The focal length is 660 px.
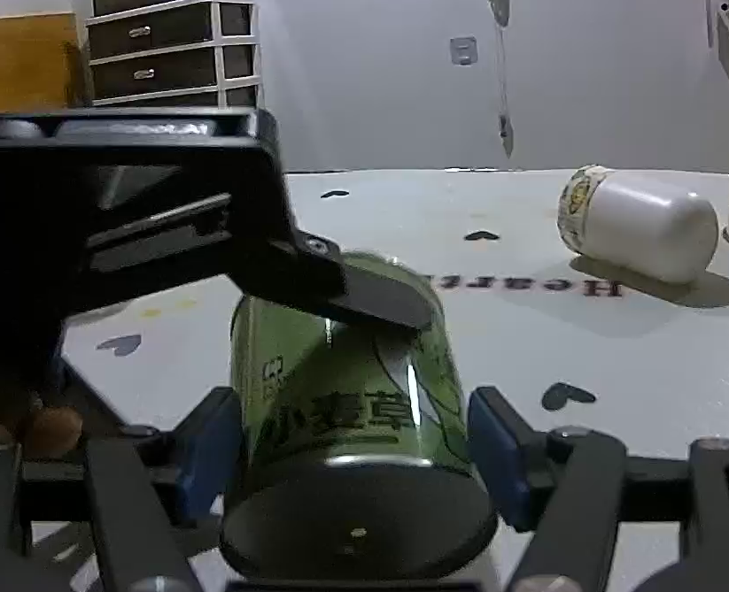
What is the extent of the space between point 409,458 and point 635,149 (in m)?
1.24

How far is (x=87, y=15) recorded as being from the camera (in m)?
1.48

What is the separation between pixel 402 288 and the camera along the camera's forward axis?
0.16 m

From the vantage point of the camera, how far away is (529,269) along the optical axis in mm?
431

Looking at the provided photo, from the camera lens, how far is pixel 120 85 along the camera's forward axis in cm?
127.1

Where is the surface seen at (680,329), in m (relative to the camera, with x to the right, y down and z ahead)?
(0.169, 0.020, 0.325)

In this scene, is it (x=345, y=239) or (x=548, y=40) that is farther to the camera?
(x=548, y=40)

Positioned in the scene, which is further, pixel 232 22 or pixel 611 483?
pixel 232 22

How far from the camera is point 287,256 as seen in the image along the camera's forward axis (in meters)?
0.14

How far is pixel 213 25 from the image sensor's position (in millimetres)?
1187

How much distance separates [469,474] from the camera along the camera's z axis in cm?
11.6

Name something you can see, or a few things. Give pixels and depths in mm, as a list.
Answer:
- white cup [639,222]: 369 mm
- green cup [355,417]: 120 mm

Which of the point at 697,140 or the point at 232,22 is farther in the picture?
the point at 232,22

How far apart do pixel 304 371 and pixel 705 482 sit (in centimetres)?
8.1

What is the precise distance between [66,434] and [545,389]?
20.8 cm

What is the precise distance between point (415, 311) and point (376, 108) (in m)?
1.25

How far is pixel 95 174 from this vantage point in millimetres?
127

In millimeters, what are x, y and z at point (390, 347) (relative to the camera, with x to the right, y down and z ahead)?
(5, 11, 141)
